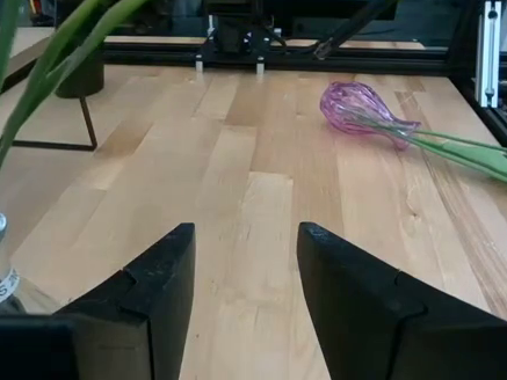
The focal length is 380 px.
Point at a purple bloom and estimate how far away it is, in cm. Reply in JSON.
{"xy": [355, 109], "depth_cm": 44.4}
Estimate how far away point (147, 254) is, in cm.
8.3
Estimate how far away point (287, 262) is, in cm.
30.8
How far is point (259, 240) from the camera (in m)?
0.330
